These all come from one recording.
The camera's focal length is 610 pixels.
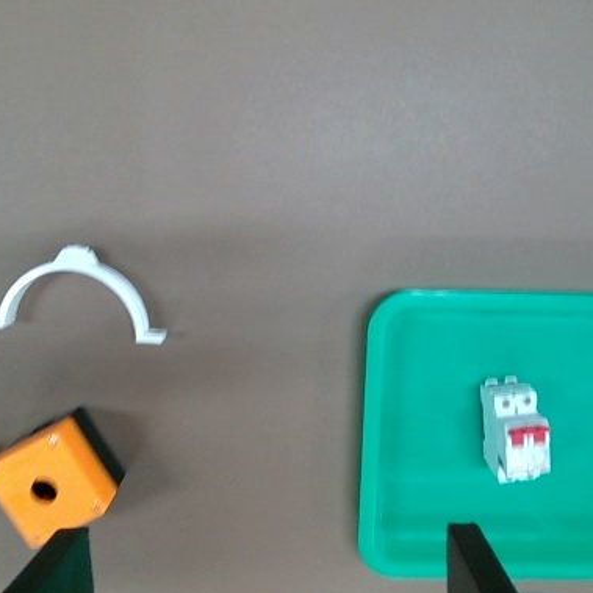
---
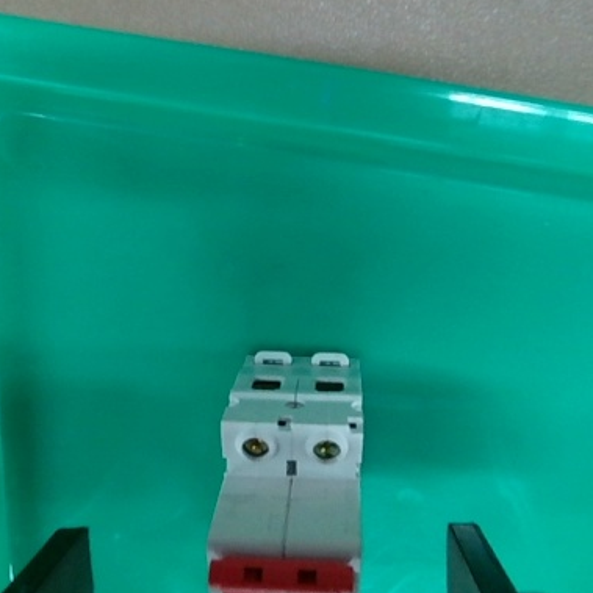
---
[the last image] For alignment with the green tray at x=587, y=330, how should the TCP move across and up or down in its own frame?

9.4 centimeters right and 5.3 centimeters up to line up with the green tray at x=587, y=330.

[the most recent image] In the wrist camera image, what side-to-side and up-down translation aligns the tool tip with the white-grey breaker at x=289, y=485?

Move 0.6 centimeters right and 1.8 centimeters up.

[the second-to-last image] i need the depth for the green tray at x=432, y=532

Estimated at 56.4 centimeters.

